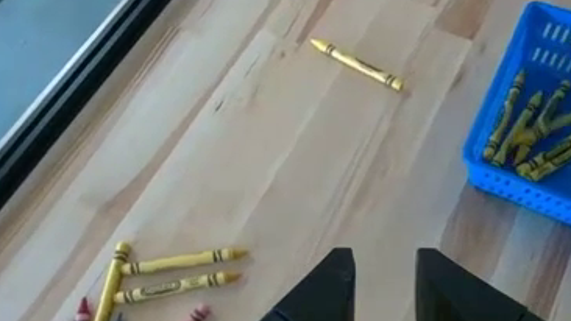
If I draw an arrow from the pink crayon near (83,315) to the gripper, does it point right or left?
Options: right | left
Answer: right
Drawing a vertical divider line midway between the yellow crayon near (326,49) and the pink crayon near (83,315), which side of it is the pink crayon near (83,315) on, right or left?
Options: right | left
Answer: left
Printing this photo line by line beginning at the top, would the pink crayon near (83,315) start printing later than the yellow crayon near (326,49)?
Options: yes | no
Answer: yes
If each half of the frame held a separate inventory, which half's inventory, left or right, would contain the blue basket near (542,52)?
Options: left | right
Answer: right
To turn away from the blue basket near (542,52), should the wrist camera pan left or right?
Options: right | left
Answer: left
